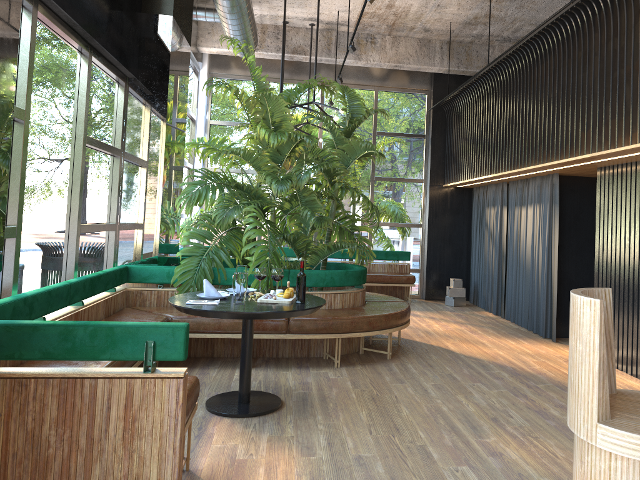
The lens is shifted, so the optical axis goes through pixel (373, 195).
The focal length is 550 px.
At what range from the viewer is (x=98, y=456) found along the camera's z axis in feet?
7.87

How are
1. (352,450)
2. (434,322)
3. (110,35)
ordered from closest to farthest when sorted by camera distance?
(352,450) → (110,35) → (434,322)

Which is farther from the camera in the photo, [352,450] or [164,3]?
[164,3]

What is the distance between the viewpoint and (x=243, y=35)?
6686mm

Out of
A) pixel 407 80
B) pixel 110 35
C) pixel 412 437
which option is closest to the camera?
pixel 412 437

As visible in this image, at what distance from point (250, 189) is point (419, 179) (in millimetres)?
4593

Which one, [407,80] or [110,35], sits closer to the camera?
[110,35]

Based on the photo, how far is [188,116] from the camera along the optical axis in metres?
8.87

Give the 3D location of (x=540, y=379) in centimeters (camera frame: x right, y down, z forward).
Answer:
(151, 164, 497)

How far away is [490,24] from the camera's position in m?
8.53

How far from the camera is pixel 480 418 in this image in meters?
3.89

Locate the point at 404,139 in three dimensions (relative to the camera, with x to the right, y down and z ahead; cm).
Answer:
(56, -103, 1010)

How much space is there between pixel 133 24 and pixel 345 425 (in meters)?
4.00

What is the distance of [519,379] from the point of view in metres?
4.94

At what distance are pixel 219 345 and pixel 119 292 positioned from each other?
3.46 feet

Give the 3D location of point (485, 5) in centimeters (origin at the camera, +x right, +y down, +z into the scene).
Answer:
(159, -267, 782)

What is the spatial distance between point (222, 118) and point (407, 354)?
5.73 m

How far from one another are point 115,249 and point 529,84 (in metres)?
4.85

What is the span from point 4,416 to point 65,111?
2.42 m

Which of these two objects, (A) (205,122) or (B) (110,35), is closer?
(B) (110,35)

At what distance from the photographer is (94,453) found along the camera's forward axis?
2.40 metres

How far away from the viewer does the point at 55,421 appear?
2378 millimetres

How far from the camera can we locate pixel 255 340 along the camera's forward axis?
17.4 feet
